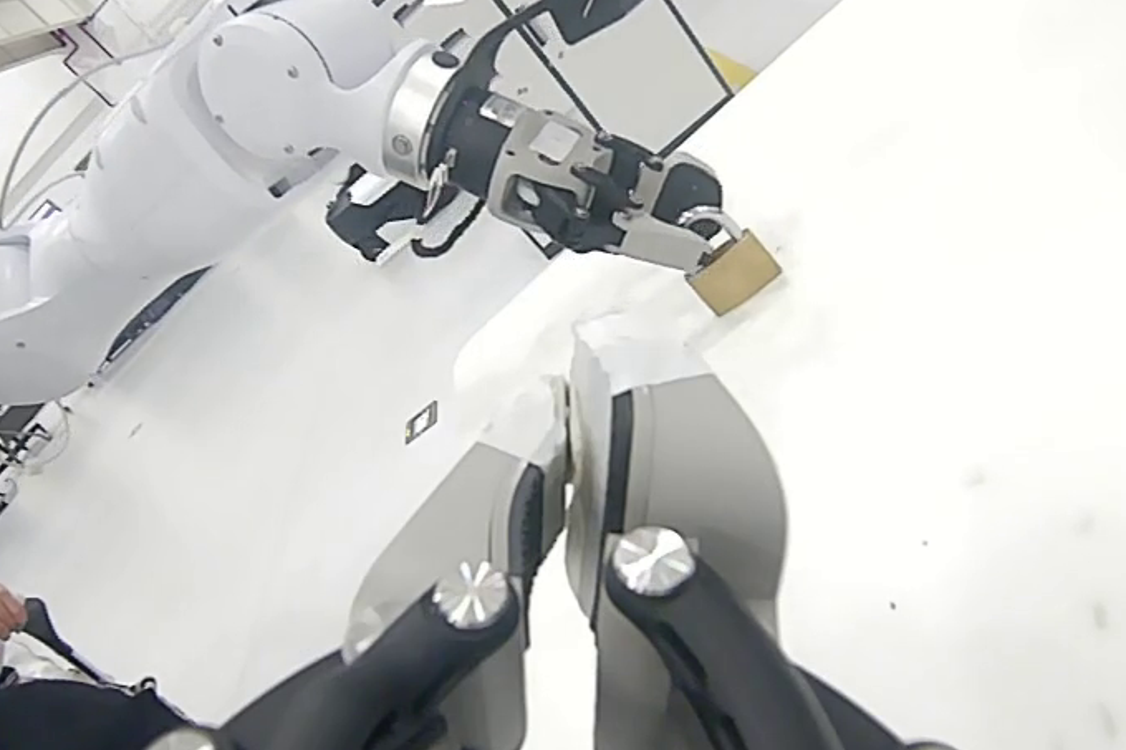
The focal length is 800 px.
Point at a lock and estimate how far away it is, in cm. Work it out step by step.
Location: (744, 267)
Edges: (690, 285), (746, 229)
Size in the image = sqrt((746 - 690)^2 + (285 - 229)^2) = 79 px
Real size: about 4.3 cm
Distance = focal length * real size / size in the image = 800 * 4.3 / 79 = 43.5 cm
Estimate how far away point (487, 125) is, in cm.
44.9
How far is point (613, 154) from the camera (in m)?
0.446
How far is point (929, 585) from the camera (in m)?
0.260
